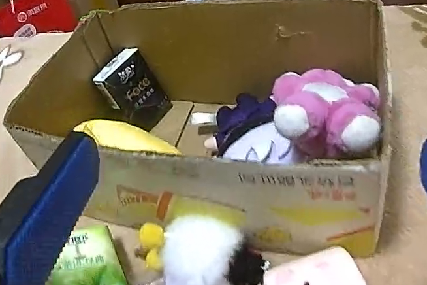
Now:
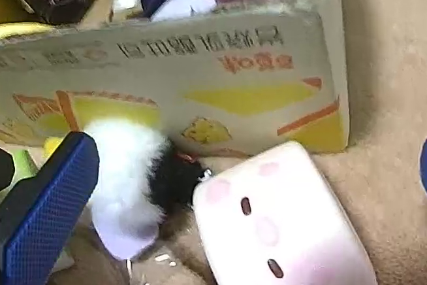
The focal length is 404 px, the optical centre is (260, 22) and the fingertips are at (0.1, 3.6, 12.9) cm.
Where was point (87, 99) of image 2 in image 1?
[186, 200]
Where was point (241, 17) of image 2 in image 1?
[332, 170]
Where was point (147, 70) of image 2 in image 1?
[250, 191]
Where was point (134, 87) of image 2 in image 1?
[231, 198]
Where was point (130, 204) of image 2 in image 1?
[212, 282]
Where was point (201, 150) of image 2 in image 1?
[263, 246]
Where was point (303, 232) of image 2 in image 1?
out of view
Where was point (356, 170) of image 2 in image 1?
[378, 271]
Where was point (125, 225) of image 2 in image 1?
out of view
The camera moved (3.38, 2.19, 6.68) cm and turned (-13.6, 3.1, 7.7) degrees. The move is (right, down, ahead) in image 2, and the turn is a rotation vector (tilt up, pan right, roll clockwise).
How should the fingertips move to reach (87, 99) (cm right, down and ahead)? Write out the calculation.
Match in image 1: (186, 200)
Lens distortion: too large to triangulate
Depth by eye ~ 16.5 cm
Right of the camera ~ -7.7 cm
Down from the camera ~ 3.4 cm
Offset = (right, down, depth) - fingertips = (-7.7, 3.4, 16.5) - (0.1, 3.6, 12.9) = (-7.8, -0.2, 3.6) cm
Between the fingers? no
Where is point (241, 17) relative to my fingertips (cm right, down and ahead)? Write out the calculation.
Match in image 1: (332, 170)
Lens distortion: too large to triangulate
Depth by eye ~ 11.6 cm
Right of the camera = (x - centre x) * depth / focal length = (241 - 260) * 11.6 / 404 = -0.5 cm
Down from the camera = (y - centre y) * depth / focal length = (17 - 22) * 11.6 / 404 = -0.1 cm
Offset = (right, down, depth) - fingertips = (-0.5, -0.1, 11.6) - (0.1, 3.6, 12.9) = (-0.6, -3.7, -1.3) cm
Between the fingers? no
